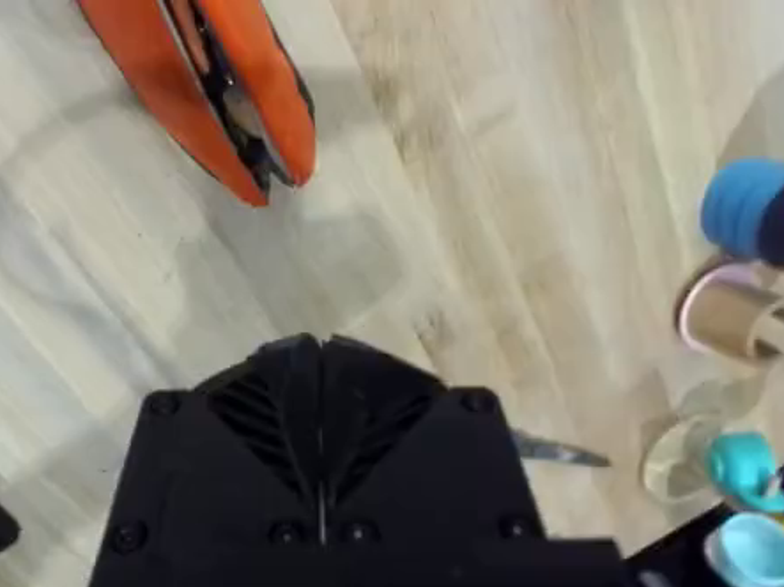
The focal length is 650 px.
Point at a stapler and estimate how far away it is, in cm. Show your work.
Pixel: (259, 138)
Edges: (154, 116), (277, 36)
Span in the image = sqrt((277 - 154)^2 + (116 - 36)^2) = 147 px
Physical span: about 7.8 cm
Depth = focal length * physical span / span in the image = 650 * 7.8 / 147 = 34.5 cm
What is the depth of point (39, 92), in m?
0.383
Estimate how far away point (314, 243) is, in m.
0.459
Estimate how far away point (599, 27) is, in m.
0.445
